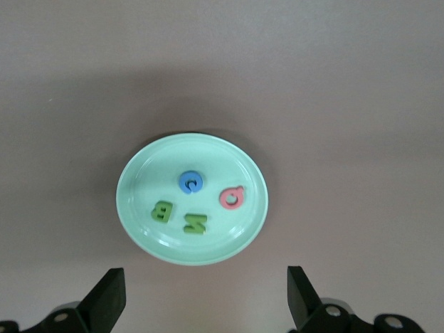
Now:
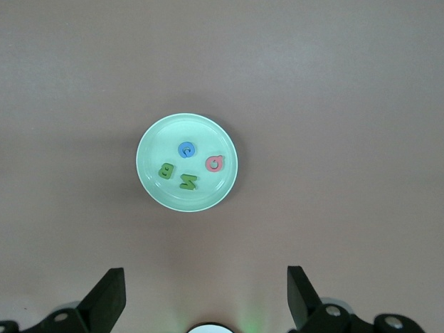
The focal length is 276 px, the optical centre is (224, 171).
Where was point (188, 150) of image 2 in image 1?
[194, 182]
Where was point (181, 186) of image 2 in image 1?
[185, 229]
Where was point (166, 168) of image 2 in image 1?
[163, 209]
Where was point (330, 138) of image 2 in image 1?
[394, 152]
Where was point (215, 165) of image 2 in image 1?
[233, 199]
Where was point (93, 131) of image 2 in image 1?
[45, 163]
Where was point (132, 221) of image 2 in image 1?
hidden
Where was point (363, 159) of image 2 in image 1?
[436, 176]
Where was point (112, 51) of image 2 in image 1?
[56, 36]
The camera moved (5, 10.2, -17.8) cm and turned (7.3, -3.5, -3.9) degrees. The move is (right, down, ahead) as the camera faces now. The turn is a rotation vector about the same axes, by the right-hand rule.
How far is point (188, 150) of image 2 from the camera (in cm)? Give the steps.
Match in image 1: (194, 182)
Lens distortion: small
Without the rotation = (194, 182) rotated by (-7.3, 3.5, 3.9) degrees = (209, 216)
Shift in y = 216 − 150 = 66 px
Pixels from centre = 216 − 171 = 45 px
Depth = (focal length × move down − pixels from centre × move ahead) / shift = (276 × 10.2 − 45 × (-17.8)) / 66 = (2815.2 − (-801)) / 66 = 3616.2 / 66 = 54.8 cm
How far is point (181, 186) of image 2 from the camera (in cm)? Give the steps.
Match in image 1: (185, 229)
Lens distortion: small
Without the rotation = (185, 229) rotated by (-7.3, 3.5, 3.9) degrees = (196, 264)
Shift in y = 264 − 186 = 78 px
Pixels from centre = 264 − 171 = 93 px
Depth = (focal length × move down − pixels from centre × move ahead) / shift = (276 × 10.2 − 93 × (-17.8)) / 78 = (2815.2 − (-1655.4)) / 78 = 4470.6 / 78 = 57.3 cm
